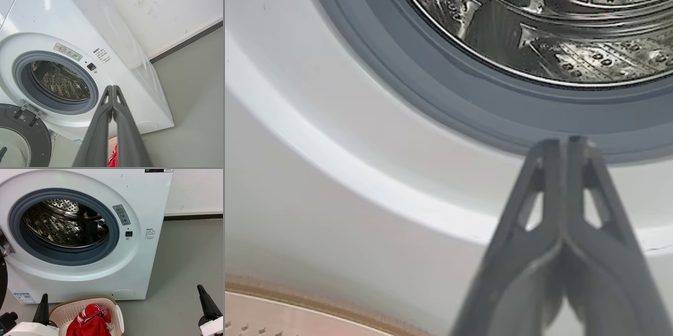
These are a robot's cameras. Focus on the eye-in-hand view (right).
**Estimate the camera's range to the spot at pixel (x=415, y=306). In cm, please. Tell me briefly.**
Roughly 52.8 centimeters.

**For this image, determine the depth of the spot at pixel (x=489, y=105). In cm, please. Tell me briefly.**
The spot at pixel (x=489, y=105) sits about 39.9 centimeters away.

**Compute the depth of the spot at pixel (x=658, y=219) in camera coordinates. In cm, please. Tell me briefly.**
Depth: 41.5 centimeters.

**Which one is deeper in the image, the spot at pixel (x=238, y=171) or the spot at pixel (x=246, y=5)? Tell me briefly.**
That would be the spot at pixel (x=238, y=171).

